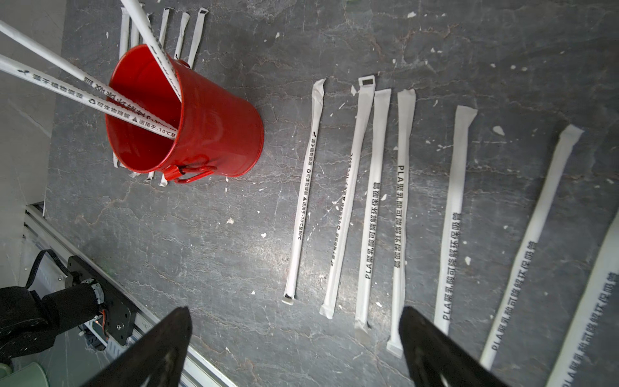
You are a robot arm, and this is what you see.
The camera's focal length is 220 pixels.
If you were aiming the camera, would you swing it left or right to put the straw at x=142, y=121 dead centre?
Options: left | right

left

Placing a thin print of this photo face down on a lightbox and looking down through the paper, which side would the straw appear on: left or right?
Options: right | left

right

